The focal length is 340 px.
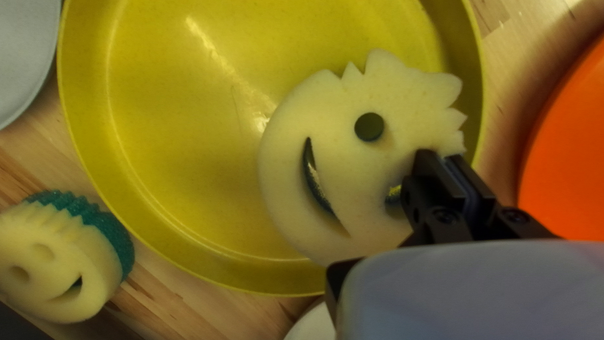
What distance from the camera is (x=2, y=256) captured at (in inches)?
9.64

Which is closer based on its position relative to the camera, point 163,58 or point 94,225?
point 163,58

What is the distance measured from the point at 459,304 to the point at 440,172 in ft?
0.239

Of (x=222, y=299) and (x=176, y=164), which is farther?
(x=222, y=299)

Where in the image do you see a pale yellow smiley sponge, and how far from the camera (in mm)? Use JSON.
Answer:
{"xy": [339, 125], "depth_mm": 155}

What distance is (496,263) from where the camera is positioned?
74 mm

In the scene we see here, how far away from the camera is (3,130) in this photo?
247mm

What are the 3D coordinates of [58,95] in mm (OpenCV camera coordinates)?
(-169, -56, 232)

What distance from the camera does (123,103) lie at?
0.224 m

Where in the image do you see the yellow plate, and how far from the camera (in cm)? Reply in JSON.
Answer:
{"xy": [164, 120], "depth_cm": 22.7}

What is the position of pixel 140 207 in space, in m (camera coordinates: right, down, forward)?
(-0.120, 0.022, 0.247)

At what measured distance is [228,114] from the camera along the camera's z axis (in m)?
0.221

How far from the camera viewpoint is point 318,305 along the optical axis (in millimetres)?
271

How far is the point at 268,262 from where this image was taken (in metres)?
0.262

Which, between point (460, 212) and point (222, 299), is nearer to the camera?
point (460, 212)

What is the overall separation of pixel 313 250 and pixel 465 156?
10.8cm

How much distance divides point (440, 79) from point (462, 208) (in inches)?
2.42

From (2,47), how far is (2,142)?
2.89 inches

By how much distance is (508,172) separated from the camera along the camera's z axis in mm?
221
